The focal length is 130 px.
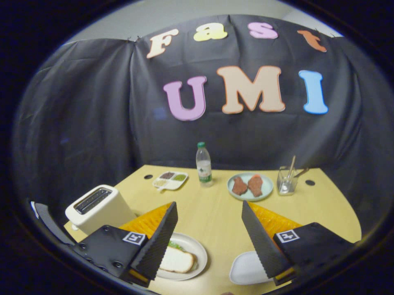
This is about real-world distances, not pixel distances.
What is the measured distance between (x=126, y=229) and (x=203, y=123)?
0.769 m

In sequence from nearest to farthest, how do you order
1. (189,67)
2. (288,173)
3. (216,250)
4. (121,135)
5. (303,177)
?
(216,250)
(288,173)
(303,177)
(189,67)
(121,135)

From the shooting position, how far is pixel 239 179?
23.41 inches

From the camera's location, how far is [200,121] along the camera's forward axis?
803mm

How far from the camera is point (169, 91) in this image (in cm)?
80.9

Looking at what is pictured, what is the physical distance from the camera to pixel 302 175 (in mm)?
564

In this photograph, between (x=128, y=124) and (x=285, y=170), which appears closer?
(x=285, y=170)

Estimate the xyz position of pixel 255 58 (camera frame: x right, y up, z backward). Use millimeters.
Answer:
(314, 598, -555)

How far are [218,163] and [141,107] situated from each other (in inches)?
28.76

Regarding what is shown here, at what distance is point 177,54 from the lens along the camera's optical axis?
705mm

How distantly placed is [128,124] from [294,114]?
3.687 feet

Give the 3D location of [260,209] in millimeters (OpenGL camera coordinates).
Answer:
(61, -70, -109)

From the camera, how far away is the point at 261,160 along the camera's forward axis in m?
0.745

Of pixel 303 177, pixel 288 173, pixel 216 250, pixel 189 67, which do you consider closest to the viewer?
pixel 216 250

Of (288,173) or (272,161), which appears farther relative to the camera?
(272,161)

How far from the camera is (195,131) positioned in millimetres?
835

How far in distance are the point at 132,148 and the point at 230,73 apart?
909 mm

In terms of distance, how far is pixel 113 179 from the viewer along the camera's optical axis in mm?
837

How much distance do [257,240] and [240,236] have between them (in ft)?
1.050

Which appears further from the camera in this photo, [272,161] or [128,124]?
[128,124]

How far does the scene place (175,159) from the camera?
94.8 cm

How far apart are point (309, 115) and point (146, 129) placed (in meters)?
1.091

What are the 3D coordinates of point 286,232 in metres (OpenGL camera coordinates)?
(0.058, -0.066, -0.057)
